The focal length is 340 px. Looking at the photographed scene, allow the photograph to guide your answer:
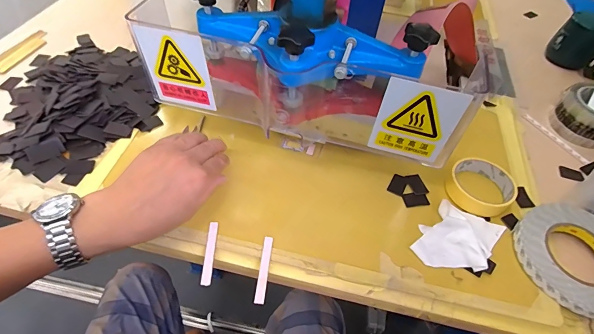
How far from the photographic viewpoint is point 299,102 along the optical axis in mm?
394

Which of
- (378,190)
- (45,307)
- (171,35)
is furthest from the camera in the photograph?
(45,307)

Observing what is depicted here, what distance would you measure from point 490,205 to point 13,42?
877 mm

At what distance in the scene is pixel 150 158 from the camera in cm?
37.5

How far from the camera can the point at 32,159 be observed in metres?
0.46

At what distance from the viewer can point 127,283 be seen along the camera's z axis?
2.025ft

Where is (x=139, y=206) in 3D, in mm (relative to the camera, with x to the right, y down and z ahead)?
(-158, 40, 339)

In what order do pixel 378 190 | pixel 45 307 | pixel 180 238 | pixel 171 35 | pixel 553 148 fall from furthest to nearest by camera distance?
pixel 45 307
pixel 553 148
pixel 378 190
pixel 180 238
pixel 171 35

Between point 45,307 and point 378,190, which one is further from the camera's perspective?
point 45,307

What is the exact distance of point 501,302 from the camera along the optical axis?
374 mm

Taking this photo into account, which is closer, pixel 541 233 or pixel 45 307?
pixel 541 233

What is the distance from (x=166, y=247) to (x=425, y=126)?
32.7 cm

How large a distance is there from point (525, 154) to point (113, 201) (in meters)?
0.59

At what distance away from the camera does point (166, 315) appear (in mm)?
615

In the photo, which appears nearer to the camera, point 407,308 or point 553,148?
point 407,308

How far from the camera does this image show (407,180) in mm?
479

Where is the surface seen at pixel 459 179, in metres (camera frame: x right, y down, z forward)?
(0.233, 0.018, 0.475)

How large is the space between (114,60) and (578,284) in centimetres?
76.1

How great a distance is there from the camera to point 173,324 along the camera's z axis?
2.048ft

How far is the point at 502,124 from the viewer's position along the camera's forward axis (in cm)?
57.0

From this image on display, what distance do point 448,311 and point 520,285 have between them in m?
0.10

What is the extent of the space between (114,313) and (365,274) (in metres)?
0.45

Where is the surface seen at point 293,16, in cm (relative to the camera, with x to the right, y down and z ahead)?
(-0.4, -15.8, 35.9)
